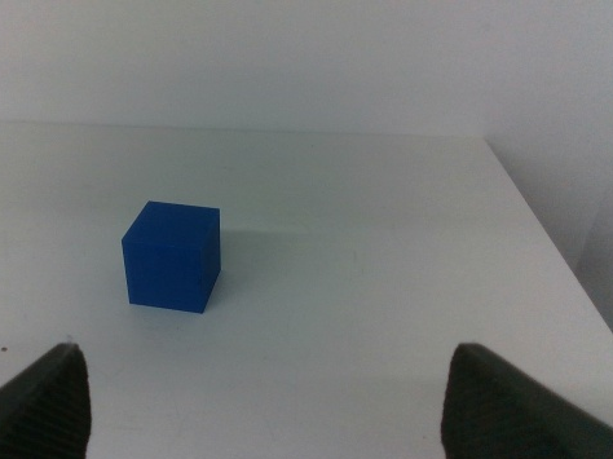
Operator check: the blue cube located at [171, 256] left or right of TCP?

Left!

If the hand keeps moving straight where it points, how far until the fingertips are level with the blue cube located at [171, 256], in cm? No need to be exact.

23 cm in the pointing direction.

